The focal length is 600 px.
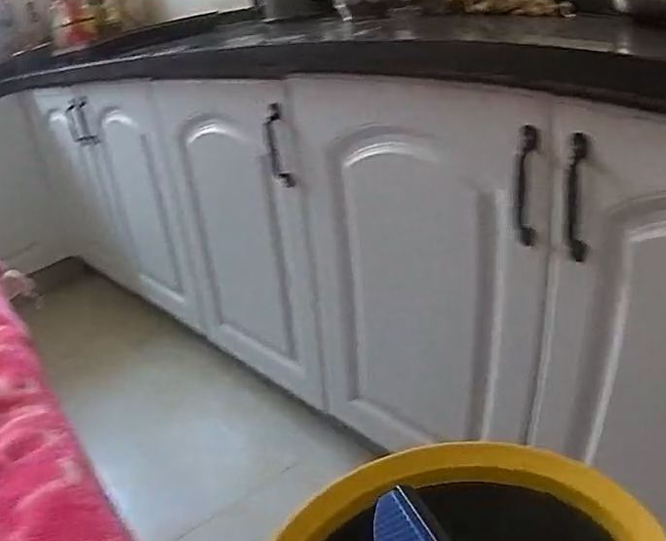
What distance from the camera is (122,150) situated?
1.295 metres

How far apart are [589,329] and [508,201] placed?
161 millimetres

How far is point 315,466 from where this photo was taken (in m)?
1.089

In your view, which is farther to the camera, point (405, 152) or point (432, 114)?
point (405, 152)

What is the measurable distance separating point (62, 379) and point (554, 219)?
1.271m

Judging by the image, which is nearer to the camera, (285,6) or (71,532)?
(71,532)

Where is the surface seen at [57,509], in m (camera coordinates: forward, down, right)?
(0.297, 0.138, -0.154)

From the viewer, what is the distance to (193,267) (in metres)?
1.270

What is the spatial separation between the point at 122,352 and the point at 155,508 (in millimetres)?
583

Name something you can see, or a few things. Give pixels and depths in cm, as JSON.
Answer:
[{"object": "yellow-rimmed black bin", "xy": [569, 539], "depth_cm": 36.5}]

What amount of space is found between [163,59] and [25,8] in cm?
148.8

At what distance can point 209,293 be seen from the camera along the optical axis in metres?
1.242

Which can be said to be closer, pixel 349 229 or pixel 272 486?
pixel 349 229

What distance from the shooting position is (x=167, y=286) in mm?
1418

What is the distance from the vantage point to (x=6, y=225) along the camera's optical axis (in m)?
1.694

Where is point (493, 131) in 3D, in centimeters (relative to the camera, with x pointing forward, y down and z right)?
(60.8, -14.6, 17.5)

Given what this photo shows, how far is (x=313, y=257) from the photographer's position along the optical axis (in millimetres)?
940

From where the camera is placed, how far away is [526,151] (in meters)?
0.577
